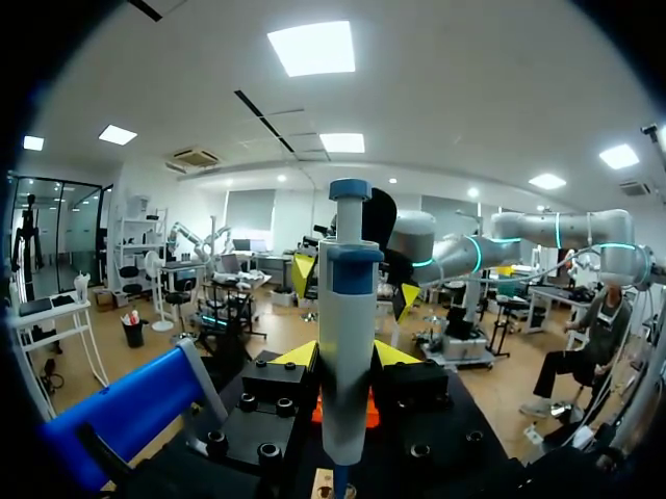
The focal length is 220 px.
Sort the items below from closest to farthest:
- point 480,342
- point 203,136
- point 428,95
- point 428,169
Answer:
1. point 428,95
2. point 480,342
3. point 203,136
4. point 428,169

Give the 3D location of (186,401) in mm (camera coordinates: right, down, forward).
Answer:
(-187, 169, 172)

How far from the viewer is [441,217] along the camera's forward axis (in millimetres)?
5029

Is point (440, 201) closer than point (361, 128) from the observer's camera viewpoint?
No

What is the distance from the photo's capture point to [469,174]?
338.0cm

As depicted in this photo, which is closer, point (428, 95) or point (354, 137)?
point (428, 95)

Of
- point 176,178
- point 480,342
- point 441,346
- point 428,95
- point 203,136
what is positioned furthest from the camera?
point 176,178

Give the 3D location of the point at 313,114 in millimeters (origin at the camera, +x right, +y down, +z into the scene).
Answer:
(-340, -1671, 2123)

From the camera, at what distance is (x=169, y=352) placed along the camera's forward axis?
7.24 inches

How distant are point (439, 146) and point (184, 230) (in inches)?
138.04

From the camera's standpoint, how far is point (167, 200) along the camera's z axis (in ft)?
11.951

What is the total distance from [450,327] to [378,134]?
2507 millimetres

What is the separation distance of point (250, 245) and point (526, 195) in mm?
6682

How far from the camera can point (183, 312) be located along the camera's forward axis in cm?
259.4

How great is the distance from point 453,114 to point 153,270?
388.3 cm

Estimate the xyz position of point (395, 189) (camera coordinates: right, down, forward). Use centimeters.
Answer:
(122.9, -165.2, 488.6)

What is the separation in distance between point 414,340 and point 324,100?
116.81 inches

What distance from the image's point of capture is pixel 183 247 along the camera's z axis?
406.3cm

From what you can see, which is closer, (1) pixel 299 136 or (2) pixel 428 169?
(1) pixel 299 136

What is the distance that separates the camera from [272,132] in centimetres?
251.4

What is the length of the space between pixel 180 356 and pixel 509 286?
9.112ft

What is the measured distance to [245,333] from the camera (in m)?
2.436

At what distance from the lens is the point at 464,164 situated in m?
3.031
